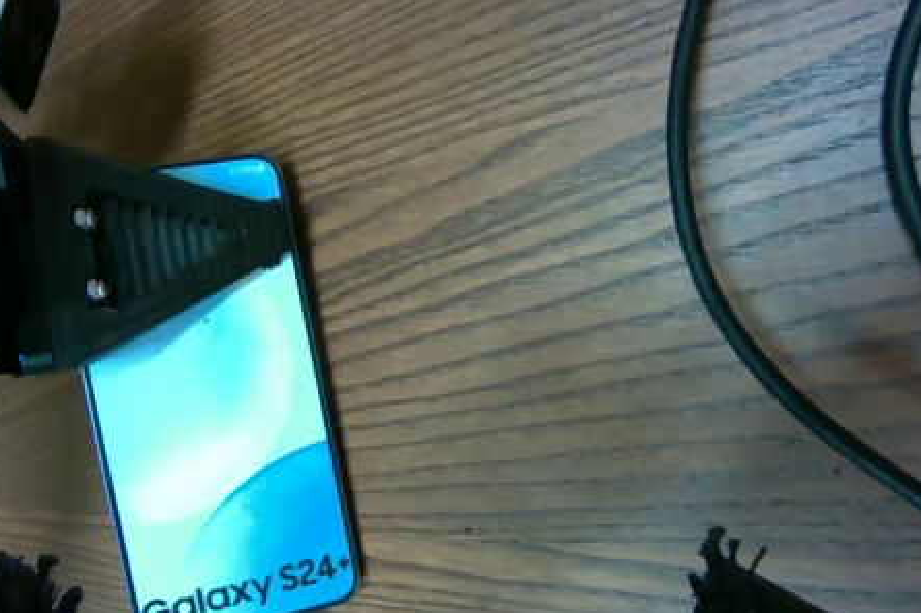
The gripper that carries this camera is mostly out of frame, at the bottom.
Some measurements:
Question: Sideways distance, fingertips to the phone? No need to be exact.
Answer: left: 6 cm

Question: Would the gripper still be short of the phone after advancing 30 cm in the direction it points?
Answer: no

